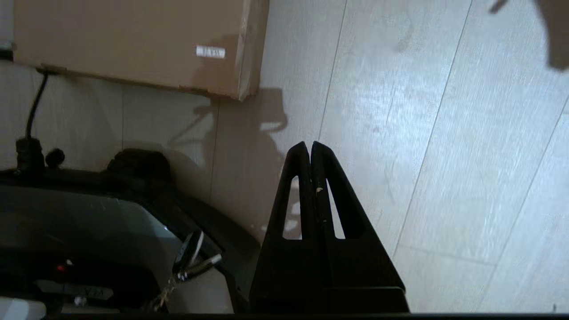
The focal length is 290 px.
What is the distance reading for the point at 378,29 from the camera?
0.49 m

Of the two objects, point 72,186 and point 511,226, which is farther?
point 511,226

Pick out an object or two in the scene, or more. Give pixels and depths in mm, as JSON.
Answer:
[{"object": "shoebox", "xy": [133, 40], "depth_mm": 423}]

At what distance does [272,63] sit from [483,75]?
0.36 m

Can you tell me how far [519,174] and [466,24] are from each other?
27.8cm

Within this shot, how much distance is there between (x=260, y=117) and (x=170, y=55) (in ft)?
0.62

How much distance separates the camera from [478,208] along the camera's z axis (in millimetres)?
526

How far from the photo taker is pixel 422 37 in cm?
48.3

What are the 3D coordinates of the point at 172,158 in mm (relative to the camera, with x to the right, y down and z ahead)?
(-234, -7, 590)

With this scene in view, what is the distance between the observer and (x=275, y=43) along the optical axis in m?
0.51

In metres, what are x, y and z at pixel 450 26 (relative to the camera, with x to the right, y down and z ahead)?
(0.274, -0.224, 0.474)

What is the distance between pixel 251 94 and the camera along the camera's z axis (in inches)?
20.33

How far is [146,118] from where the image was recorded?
0.58 metres

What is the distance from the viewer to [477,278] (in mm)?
554

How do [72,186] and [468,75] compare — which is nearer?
[72,186]

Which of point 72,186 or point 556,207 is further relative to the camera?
point 556,207

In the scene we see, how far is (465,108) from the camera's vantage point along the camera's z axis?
498 mm

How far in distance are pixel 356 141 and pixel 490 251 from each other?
1.092 ft
